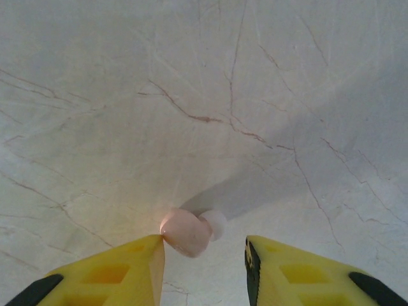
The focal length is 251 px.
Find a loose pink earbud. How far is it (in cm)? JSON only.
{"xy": [186, 233], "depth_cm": 9.4}
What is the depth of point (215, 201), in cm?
10.5
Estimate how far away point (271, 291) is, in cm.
6.1
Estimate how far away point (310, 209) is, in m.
0.13
